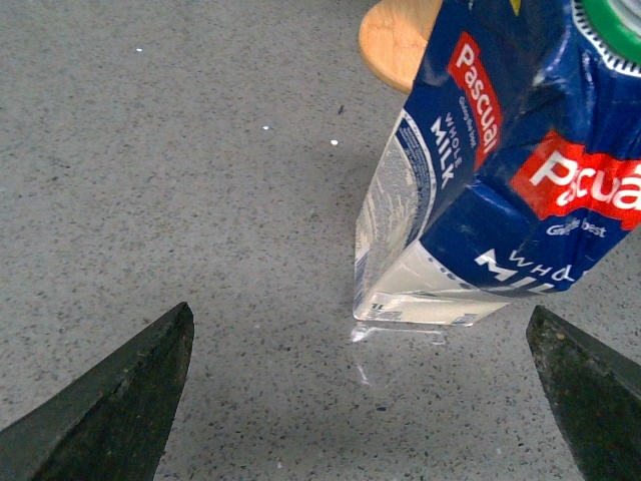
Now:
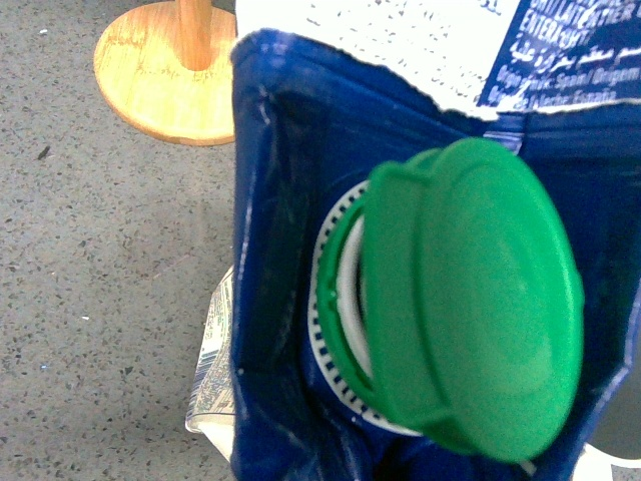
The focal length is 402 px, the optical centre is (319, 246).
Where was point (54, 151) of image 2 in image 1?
[347, 108]
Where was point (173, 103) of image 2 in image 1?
hidden
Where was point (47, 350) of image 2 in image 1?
hidden
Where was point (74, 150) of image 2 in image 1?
[360, 107]
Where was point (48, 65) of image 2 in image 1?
[327, 50]
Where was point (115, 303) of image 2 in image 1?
hidden
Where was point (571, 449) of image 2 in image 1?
out of view
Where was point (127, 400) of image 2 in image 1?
hidden
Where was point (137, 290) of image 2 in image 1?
hidden
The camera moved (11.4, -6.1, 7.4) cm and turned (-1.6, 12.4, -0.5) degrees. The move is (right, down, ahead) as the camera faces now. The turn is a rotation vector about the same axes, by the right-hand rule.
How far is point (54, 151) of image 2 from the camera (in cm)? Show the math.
Match in image 1: (347, 108)
Lens distortion: small
With the camera's turn undone = (347, 108) rotated by (1.6, -12.4, 0.5) degrees = (261, 94)
Shift in x = 261 - 54 = 207 px
Pixels from centre = 261 - 319 = -58 px
Depth = (focal length · move right - pixels from centre · move ahead) / shift = (402 · 11.4 - (-58) · 7.4) / 207 = (4582.8 - (-429.2)) / 207 = 5012 / 207 = 24.2 cm
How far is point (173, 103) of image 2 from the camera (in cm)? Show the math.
Match in image 1: hidden, so can't triangulate
Depth by eye ≈ 26.4 cm
